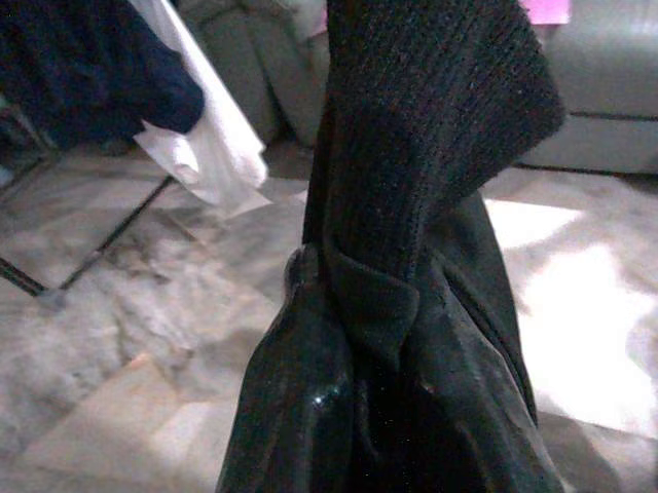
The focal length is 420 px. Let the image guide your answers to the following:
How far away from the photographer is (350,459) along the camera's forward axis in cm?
5.9

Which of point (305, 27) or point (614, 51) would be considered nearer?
point (614, 51)

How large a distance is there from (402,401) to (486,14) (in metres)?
0.06

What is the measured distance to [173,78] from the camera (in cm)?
77.7

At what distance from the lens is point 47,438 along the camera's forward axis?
0.91 m

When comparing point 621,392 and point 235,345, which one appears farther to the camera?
point 235,345

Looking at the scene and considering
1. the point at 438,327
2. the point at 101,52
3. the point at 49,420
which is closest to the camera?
the point at 438,327

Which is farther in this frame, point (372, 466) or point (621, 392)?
point (621, 392)

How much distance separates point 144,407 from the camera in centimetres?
90.7

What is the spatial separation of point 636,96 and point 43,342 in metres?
1.53

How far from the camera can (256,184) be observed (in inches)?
40.78

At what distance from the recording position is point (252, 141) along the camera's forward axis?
0.98 metres

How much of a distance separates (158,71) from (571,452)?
3.276ft

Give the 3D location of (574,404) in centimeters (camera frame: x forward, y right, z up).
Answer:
(76.6, 44.8, -29.3)

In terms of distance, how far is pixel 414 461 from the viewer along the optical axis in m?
0.06

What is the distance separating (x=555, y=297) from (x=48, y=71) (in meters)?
1.09

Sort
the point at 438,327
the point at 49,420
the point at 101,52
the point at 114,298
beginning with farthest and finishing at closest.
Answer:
the point at 114,298
the point at 49,420
the point at 101,52
the point at 438,327

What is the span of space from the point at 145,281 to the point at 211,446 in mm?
520

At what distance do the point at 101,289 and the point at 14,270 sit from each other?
8.02 inches

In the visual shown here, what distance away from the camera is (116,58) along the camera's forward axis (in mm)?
752

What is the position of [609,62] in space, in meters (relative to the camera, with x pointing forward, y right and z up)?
(0.856, 0.573, 0.381)

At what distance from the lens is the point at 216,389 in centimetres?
90.2

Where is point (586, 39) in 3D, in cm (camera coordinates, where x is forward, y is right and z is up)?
(85.7, 52.7, 42.8)
